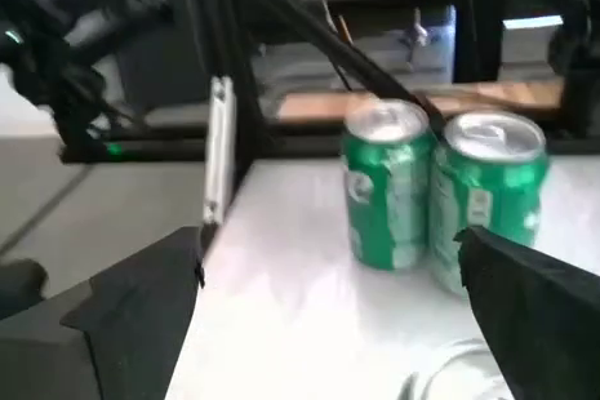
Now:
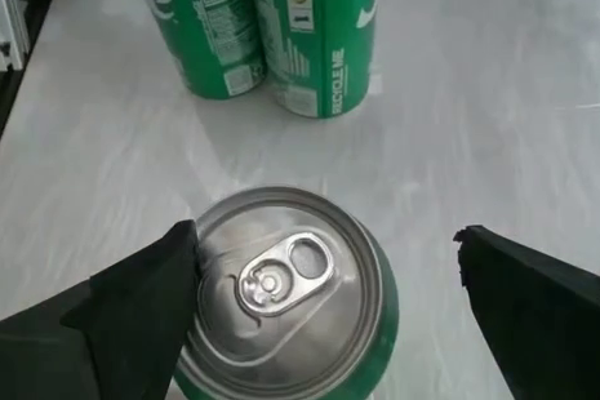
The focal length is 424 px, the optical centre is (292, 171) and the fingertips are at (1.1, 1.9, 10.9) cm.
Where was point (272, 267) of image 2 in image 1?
out of view
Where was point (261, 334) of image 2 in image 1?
out of view
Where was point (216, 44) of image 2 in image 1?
[394, 224]
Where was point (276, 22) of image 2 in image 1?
[454, 214]
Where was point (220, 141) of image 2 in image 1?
[382, 307]
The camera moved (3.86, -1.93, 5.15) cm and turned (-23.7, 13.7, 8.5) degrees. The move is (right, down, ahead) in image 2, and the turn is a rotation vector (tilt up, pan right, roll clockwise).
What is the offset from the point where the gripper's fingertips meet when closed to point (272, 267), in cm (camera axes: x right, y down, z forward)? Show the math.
Match in image 1: out of view, so can't triangulate
Depth by eye ≈ 9.6 cm
Right of the camera = (x - centre x) · depth / focal length = (272 - 292) · 9.6 / 424 = -0.5 cm
Down from the camera = (y - centre y) · depth / focal length = (267 - 171) · 9.6 / 424 = 2.2 cm
Offset = (right, down, depth) - fingertips = (-0.5, 2.2, 9.6) - (1.1, 1.9, 10.9) = (-1.6, 0.3, -1.3) cm
Between the fingers? yes
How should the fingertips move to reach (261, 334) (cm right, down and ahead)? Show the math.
Match in image 1: out of view, so can't triangulate
Depth by eye ≈ 9.1 cm
Right of the camera = (x - centre x) · depth / focal length = (261 - 292) · 9.1 / 424 = -0.7 cm
Down from the camera = (y - centre y) · depth / focal length = (334 - 171) · 9.1 / 424 = 3.5 cm
Offset = (right, down, depth) - fingertips = (-0.7, 3.5, 9.1) - (1.1, 1.9, 10.9) = (-1.8, 1.6, -1.8) cm
Between the fingers? yes
